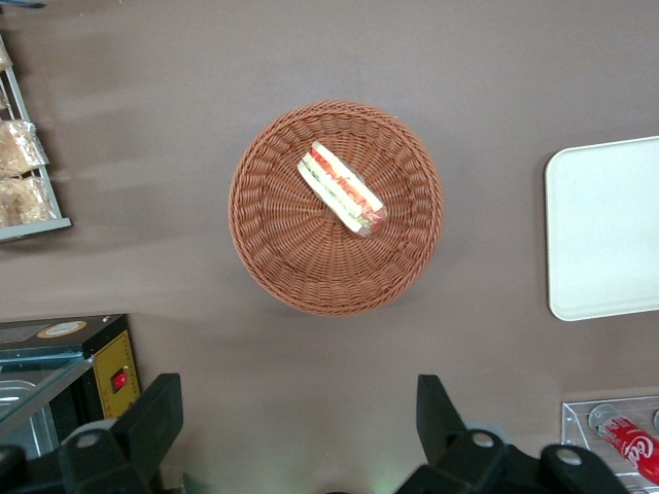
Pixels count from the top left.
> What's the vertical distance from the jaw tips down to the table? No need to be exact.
I'd estimate 451 millimetres.
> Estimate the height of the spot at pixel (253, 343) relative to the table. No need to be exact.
Its height is 0 millimetres.
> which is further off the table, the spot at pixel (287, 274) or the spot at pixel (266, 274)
The spot at pixel (266, 274) is higher.
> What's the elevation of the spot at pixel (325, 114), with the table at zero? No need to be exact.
It's 52 millimetres up.
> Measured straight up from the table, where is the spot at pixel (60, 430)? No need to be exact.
It's 141 millimetres up.
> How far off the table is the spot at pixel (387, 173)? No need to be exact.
Its height is 17 millimetres.
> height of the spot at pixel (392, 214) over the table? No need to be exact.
It's 16 millimetres up.
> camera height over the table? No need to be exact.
It's 601 millimetres up.
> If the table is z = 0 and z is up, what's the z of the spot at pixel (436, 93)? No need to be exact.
Its height is 0 millimetres.
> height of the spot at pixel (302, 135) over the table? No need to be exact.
Its height is 26 millimetres.
